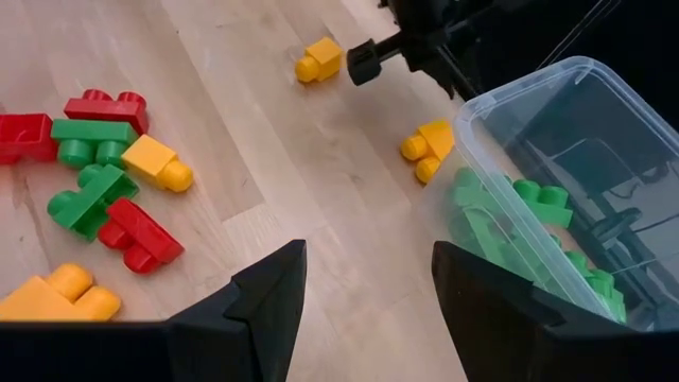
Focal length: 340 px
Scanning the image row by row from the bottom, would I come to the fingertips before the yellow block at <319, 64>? Yes
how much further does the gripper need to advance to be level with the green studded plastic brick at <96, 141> About 21.7 cm
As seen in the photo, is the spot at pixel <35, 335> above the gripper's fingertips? No
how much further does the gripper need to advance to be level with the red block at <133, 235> About 15.8 cm
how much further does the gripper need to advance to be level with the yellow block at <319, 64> About 33.7 cm
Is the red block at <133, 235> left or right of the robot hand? Left
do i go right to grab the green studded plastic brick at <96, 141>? No
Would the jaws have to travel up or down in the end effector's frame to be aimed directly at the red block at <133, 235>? Down
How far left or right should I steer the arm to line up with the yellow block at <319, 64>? Left: 3.7 cm
